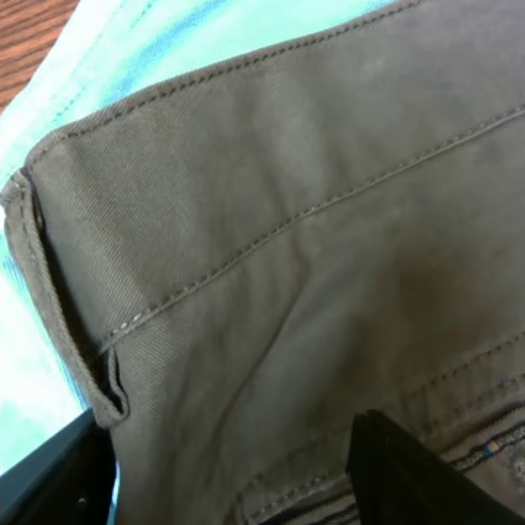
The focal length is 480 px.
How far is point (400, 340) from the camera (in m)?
0.119
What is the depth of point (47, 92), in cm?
13.8
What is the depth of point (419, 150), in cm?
12.2
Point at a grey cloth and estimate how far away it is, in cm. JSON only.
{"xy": [374, 220], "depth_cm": 12.2}
